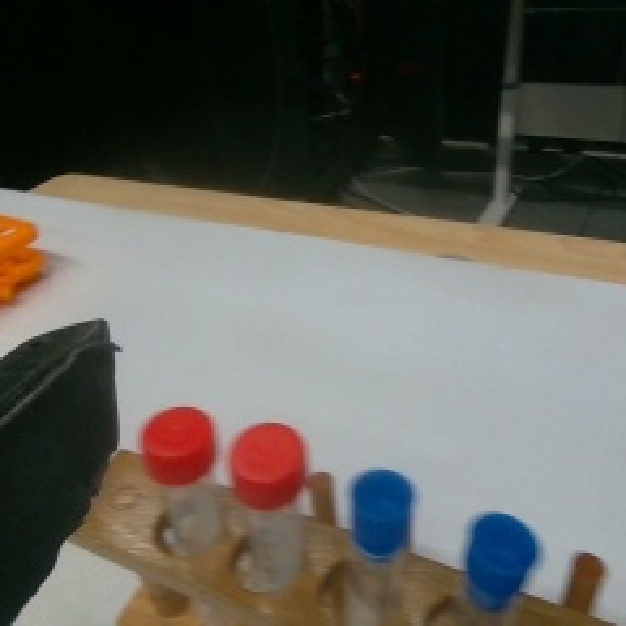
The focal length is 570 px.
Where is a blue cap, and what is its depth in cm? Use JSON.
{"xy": [382, 491], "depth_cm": 13.9}
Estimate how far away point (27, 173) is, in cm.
145.9
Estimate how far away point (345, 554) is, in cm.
16.8
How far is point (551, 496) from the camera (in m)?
0.273
